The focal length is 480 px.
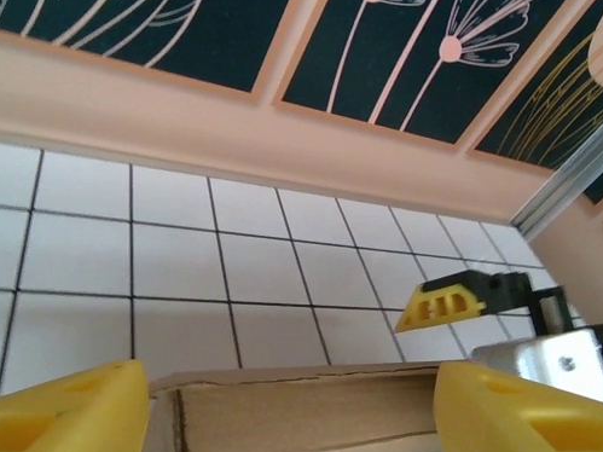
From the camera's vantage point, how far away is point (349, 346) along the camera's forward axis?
53.3 cm

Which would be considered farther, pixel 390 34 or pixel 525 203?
pixel 525 203

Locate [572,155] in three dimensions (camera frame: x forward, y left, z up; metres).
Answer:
(0.858, -0.481, 0.126)

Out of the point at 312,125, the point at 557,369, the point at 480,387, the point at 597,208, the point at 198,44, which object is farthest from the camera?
the point at 597,208

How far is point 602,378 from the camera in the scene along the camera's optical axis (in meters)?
0.199

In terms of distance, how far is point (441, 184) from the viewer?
82.5cm

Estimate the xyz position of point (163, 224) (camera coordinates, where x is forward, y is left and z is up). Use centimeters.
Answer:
(54.0, 15.7, 0.2)

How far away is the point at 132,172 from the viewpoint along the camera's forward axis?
0.575m

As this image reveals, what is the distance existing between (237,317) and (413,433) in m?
0.250

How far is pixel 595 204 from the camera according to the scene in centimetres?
85.5

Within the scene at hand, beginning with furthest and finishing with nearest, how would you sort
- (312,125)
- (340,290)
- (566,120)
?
(566,120)
(312,125)
(340,290)

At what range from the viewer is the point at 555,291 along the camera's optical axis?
0.254 metres

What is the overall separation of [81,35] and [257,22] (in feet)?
0.634

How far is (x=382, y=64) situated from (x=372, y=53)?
2.3cm

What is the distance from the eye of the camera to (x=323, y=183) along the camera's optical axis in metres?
0.730

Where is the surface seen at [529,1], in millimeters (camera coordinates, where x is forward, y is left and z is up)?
(607, -291, 286)

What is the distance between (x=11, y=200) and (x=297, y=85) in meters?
0.357

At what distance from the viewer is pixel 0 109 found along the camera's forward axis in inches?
20.83

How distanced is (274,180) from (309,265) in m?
0.153

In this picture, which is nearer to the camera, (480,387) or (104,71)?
(480,387)

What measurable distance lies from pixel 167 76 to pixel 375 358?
0.404m

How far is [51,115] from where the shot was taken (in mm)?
550

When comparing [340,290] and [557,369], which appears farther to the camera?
[340,290]
